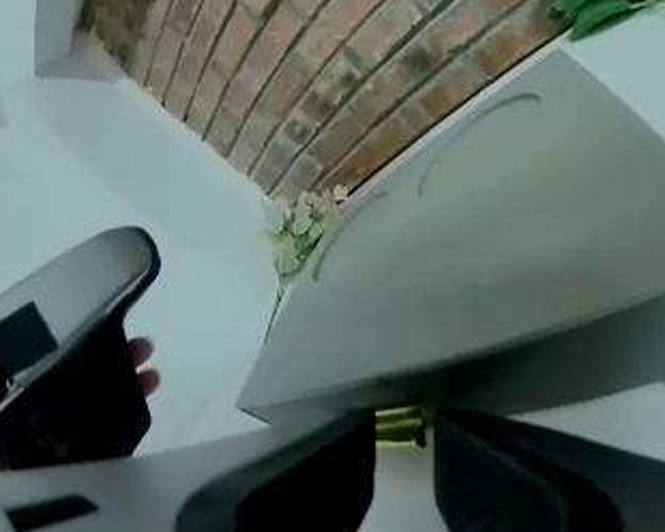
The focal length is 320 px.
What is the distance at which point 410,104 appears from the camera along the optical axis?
428 mm

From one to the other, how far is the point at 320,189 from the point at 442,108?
28.5 cm

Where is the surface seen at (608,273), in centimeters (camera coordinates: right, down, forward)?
(5.6, 0.2, 5.2)

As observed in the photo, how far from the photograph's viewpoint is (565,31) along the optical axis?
26.8 centimetres

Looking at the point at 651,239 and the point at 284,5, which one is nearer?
the point at 651,239

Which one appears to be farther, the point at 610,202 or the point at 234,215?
the point at 234,215

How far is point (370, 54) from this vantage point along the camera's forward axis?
0.400 metres

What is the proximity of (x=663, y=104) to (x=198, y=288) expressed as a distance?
2.116 feet

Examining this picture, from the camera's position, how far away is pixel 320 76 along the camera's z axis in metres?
0.453

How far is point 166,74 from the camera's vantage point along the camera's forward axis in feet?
1.844

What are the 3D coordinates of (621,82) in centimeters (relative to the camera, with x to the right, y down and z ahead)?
(19.1, -12.7, 14.6)

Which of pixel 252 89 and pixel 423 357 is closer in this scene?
pixel 423 357

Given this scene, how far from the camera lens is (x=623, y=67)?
0.491 ft

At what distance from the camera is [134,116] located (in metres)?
0.594

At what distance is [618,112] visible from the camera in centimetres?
7.1

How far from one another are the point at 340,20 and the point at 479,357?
18.50 inches

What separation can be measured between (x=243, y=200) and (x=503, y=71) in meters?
0.531
